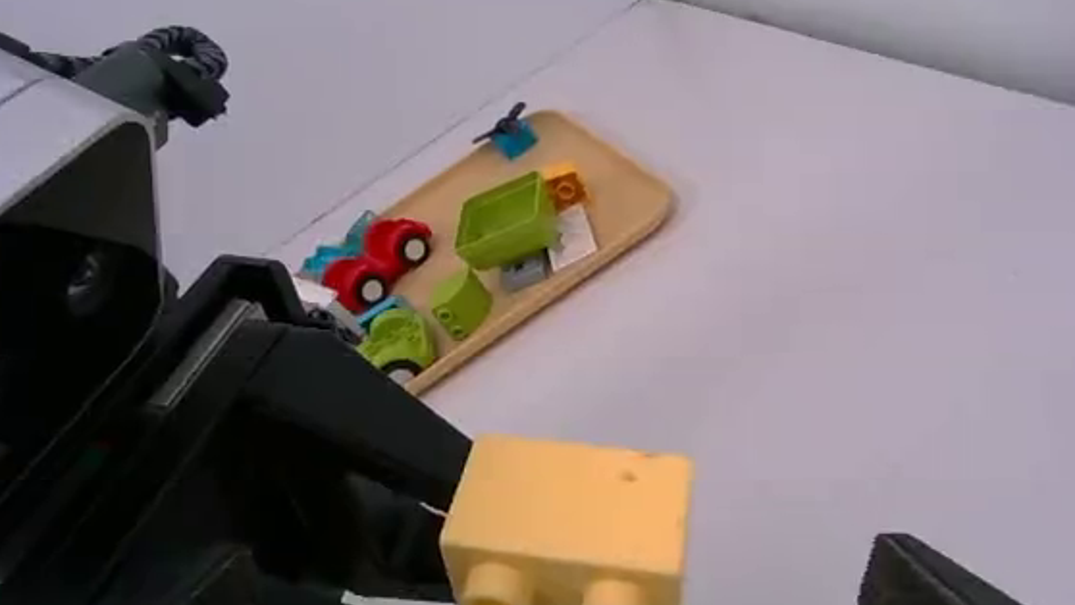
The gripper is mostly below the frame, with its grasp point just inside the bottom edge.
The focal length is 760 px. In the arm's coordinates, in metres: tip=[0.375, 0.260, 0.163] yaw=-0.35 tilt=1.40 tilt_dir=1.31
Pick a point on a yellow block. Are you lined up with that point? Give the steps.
Yellow block: at (567, 515)
Going straight down, the gripper lands at: (573, 591)
Gap right in the picture ≈ 0.001 m
Gap up in the picture ≈ 0.010 m
Picture right, in the arm's axes = (cos(yaw), sin(yaw)) = (cos(-0.35), sin(-0.35)) = (0.939, -0.343)
Picture up, in the arm's axes = (-sin(yaw), cos(yaw)) = (0.343, 0.939)
Move = gap right × picture right + gap up × picture up = 0.001 × (0.939, -0.343) + 0.010 × (0.343, 0.939) = (0.004, 0.009) m
New position = tip + move = (0.375, 0.260) + (0.004, 0.009) = (0.379, 0.269) m
Length of the move = √(0.004² + 0.009²) = 0.010 m
Lined up (within 0.02 m)? 0.010 < 0.02, so yes
